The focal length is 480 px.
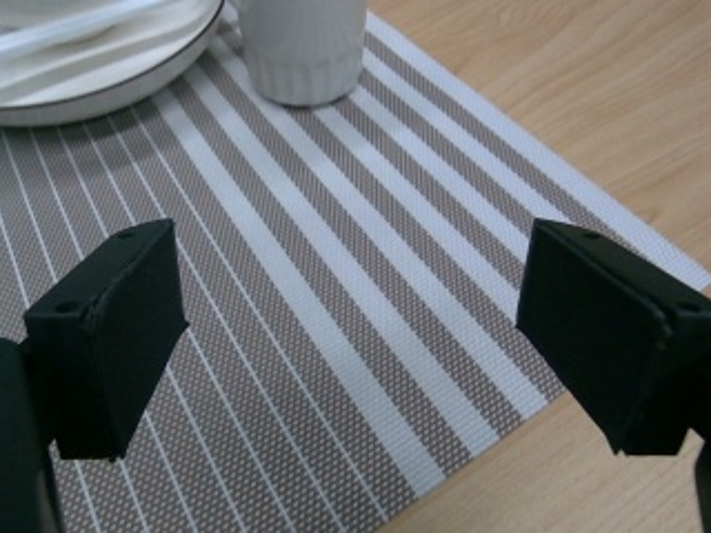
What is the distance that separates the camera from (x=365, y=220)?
0.702ft

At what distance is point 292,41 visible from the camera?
0.220 m

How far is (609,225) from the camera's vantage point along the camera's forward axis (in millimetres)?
217

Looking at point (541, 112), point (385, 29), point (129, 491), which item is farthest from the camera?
point (385, 29)

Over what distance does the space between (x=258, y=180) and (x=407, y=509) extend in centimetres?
15.1

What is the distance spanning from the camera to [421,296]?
0.193 m

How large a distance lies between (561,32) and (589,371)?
0.920ft

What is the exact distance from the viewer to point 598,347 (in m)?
0.087

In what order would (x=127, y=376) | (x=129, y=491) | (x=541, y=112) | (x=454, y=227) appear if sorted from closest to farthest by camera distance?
(x=127, y=376) < (x=129, y=491) < (x=454, y=227) < (x=541, y=112)

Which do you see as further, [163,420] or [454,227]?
[454,227]

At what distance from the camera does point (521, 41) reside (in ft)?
0.969

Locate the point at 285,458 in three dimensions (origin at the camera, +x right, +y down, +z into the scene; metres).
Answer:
(-0.023, 0.063, 0.157)

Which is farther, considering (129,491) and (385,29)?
(385,29)

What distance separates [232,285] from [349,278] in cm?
4.8

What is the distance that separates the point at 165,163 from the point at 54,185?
0.053m

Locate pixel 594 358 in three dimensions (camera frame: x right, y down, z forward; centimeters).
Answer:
(4.2, 1.6, 8.9)

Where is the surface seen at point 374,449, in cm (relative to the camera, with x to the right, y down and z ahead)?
(0.6, 6.1, 16.0)

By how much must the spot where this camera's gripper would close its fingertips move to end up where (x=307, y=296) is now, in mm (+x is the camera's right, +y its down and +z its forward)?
(-16, 16, 84)

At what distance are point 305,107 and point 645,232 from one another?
0.562 ft

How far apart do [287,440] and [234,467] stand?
0.063 ft

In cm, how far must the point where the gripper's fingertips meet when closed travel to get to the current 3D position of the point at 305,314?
8.5

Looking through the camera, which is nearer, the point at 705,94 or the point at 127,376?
the point at 127,376

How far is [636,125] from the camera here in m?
0.255

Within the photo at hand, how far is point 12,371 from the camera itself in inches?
2.43

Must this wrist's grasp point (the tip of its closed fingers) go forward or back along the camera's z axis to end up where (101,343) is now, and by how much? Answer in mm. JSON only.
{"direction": "back", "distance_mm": 38}

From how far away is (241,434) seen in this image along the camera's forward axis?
16.1 cm

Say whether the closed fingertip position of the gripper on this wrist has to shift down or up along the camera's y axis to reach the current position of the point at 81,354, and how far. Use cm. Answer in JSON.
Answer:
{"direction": "down", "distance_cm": 1.8}
